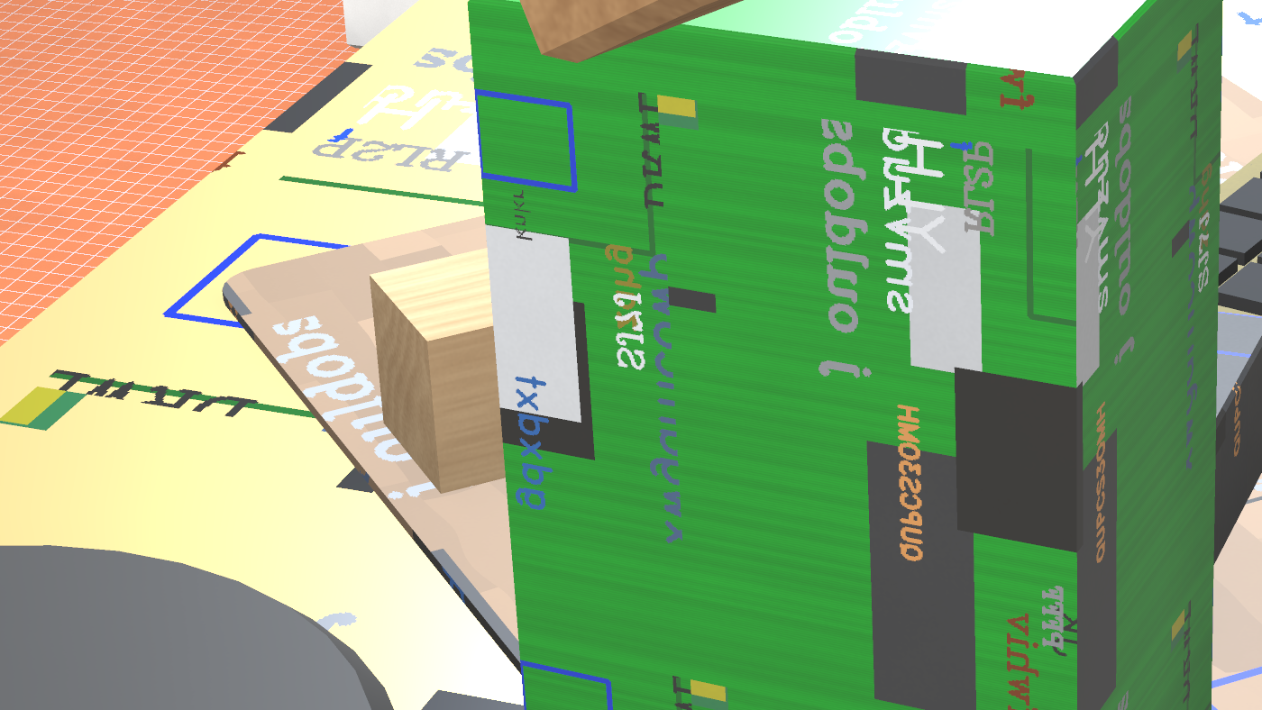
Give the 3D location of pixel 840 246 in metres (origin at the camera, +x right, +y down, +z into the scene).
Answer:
(0.031, -0.016, 0.564)

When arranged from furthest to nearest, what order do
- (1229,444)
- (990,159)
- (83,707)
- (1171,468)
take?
(1229,444), (83,707), (1171,468), (990,159)

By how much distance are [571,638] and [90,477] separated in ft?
0.61

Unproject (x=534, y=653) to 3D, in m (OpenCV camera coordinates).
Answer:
(-0.016, 0.049, 0.626)

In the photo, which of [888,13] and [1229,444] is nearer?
[888,13]

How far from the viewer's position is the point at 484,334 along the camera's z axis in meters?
0.74

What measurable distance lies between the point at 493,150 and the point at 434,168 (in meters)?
0.32

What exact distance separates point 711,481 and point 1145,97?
0.300ft

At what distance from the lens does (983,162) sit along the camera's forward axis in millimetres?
546

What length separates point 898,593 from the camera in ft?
1.93

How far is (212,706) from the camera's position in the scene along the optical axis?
0.66 metres

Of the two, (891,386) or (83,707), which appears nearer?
(891,386)

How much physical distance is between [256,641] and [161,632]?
1.8cm

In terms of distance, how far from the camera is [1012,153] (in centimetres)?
54.4

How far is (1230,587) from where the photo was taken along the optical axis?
70.7cm

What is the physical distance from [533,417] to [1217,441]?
0.16 metres

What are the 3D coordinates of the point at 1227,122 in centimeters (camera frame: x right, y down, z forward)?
(14.1, -5.5, 89.7)

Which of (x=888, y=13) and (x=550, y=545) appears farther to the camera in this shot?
(x=550, y=545)

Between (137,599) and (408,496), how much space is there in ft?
0.26

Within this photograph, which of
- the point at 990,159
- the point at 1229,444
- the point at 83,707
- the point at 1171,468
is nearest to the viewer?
the point at 990,159

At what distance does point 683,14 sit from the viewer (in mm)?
337

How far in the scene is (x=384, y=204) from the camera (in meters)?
0.89

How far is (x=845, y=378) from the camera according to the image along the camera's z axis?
22.59 inches
